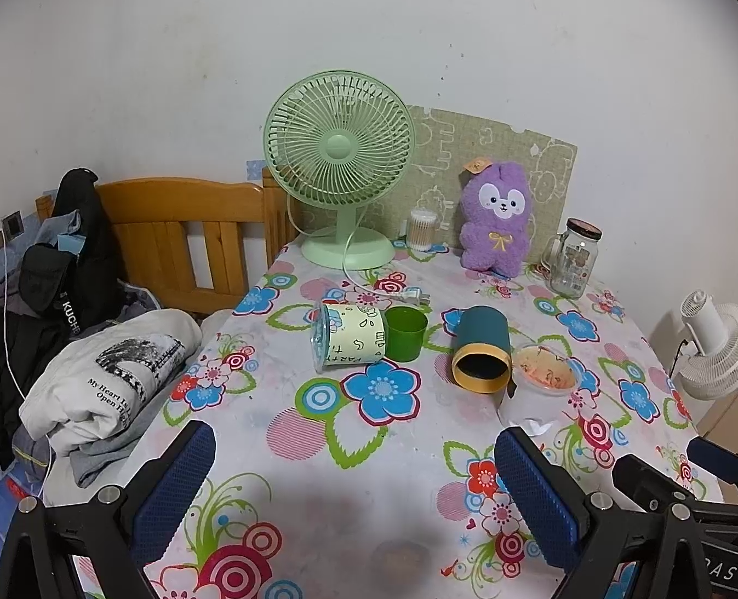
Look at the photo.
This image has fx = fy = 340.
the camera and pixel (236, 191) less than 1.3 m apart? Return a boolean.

true

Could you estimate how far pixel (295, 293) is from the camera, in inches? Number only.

19.5

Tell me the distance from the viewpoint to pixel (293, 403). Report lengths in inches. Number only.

12.6

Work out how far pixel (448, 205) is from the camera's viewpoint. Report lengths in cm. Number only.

66.1

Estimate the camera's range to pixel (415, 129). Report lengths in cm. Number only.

59.3

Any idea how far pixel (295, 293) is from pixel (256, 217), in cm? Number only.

28.2

